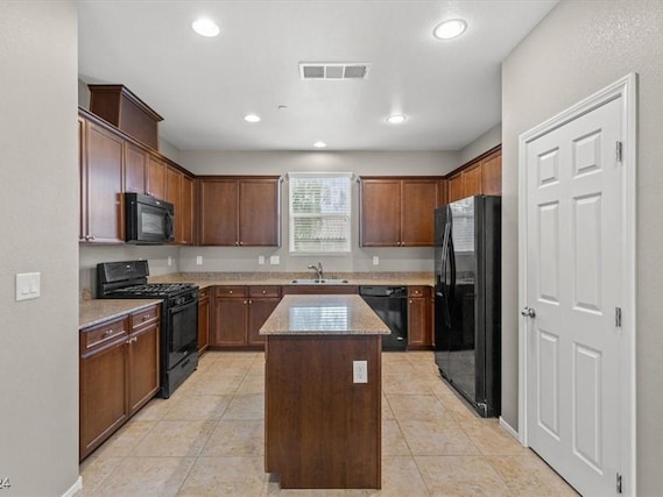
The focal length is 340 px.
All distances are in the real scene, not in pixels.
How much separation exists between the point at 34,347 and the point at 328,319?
1.51m

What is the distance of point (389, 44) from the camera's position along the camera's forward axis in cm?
246

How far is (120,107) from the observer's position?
301 centimetres

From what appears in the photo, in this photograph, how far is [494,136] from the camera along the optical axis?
4.22m

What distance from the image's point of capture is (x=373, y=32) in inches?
91.0

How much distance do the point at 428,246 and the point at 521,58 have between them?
2.83 meters

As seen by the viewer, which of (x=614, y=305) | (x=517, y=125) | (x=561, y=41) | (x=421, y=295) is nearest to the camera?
(x=614, y=305)

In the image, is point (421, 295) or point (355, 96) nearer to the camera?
point (355, 96)

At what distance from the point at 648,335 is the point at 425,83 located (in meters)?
2.44

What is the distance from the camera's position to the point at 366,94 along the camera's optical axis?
128 inches

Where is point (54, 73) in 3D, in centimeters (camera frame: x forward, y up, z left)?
(170, 90, 143)

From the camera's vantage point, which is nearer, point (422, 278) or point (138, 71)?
point (138, 71)

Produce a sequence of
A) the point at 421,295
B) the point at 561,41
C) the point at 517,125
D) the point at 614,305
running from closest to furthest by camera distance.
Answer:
the point at 614,305 → the point at 561,41 → the point at 517,125 → the point at 421,295

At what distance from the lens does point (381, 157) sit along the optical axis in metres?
5.25

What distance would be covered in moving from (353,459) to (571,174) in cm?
202

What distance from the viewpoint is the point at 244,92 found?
3148 mm

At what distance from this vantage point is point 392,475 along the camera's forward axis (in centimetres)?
207

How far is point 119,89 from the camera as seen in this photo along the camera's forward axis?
2962 mm

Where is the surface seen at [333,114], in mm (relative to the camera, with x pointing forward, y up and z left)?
(3700, 1449, -18)

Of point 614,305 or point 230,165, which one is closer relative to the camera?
point 614,305

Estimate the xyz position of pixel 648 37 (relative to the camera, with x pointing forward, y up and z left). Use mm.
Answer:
(1537, 910, -1364)

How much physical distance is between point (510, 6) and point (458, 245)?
183 centimetres

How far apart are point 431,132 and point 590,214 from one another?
284cm
